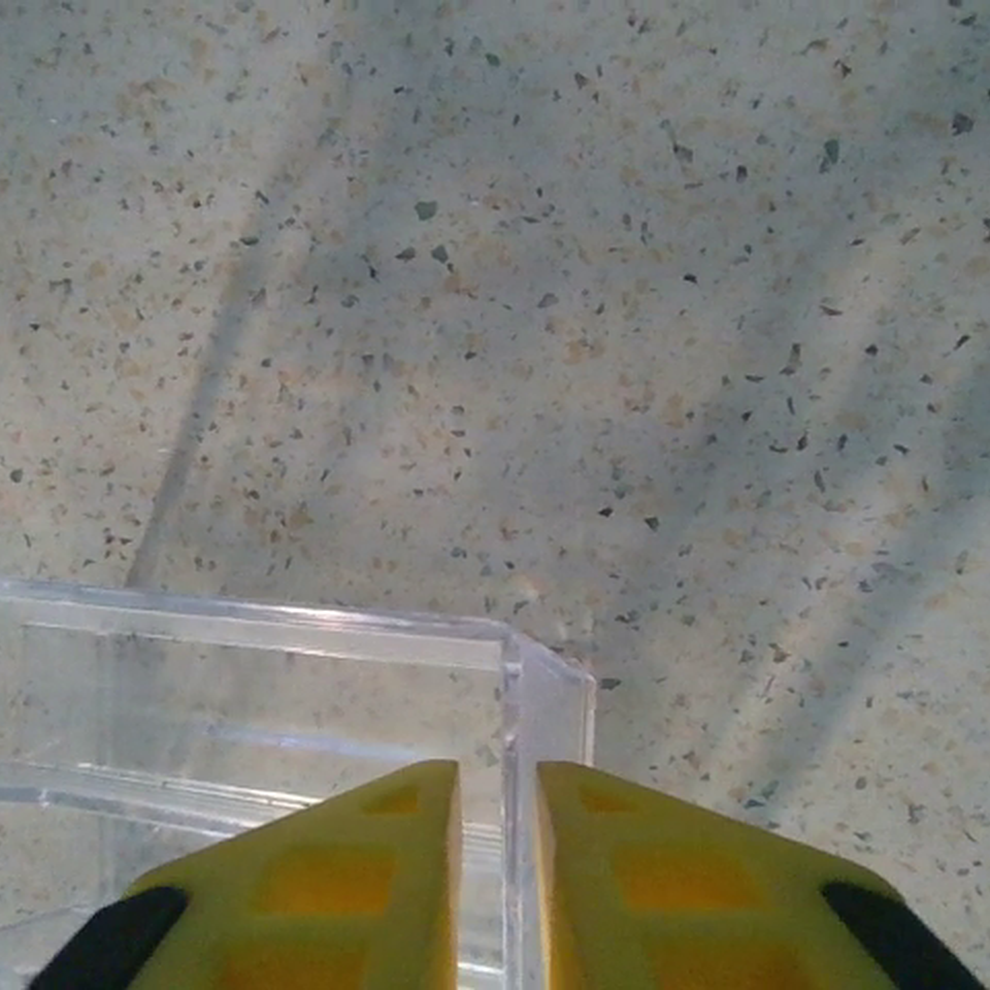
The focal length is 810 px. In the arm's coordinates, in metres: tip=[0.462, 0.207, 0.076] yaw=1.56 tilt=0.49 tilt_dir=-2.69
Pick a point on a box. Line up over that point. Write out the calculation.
Box: at (62, 737)
Spot straight below the gripper: (567, 685)
Gap right in the picture ≈ -0.116 m
Gap up in the picture ≈ -0.019 m
Picture right, in the arm's axes = (cos(yaw), sin(yaw)) = (cos(1.56), sin(1.56)) = (0.011, 1.000)
Picture up, in the arm's axes = (-sin(yaw), cos(yaw)) = (-1.000, 0.011)
Move = gap right × picture right + gap up × picture up = -0.116 × (0.011, 1.000) + (-0.019) × (-1.000, 0.011) = (0.018, -0.116) m
Goal = tip + move = (0.462, 0.207) + (0.018, -0.116) = (0.480, 0.091) m
Length of the move = √(0.018² + (-0.116)²) = 0.117 m
Lined up already (within 0.02 m)? 0.117 ≥ 0.02, so no
